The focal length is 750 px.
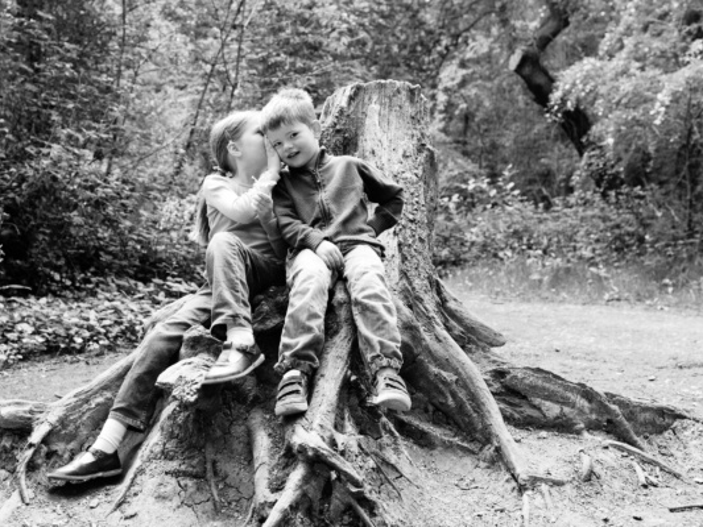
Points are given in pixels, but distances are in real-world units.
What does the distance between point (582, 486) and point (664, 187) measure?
11071mm

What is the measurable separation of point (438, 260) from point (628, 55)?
5.05 metres

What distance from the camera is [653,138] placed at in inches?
477

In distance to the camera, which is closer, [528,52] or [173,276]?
[173,276]

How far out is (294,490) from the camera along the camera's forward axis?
2882 mm

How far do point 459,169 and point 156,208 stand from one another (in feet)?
29.4

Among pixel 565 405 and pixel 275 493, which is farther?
pixel 565 405

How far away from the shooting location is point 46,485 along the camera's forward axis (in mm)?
3452

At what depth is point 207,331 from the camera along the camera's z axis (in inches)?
142

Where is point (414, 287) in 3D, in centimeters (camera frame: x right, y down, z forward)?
(37, 14, 439)

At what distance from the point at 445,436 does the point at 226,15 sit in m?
9.40

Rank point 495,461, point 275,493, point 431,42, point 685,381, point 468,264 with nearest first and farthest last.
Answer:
point 275,493 < point 495,461 < point 685,381 < point 468,264 < point 431,42

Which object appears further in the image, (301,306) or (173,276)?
(173,276)

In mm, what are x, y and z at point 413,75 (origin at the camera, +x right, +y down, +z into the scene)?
(1524, -4622, 18385)

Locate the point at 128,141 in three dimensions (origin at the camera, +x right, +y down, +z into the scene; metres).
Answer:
(-3.12, -1.71, 10.44)

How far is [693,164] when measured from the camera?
12.7 m

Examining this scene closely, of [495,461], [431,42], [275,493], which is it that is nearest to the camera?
[275,493]

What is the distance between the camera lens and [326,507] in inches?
116

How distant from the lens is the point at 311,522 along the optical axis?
9.49 ft

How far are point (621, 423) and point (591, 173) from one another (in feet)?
39.4

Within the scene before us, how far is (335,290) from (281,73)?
9.86 meters

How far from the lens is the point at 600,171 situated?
1530cm

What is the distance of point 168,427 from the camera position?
10.9 feet
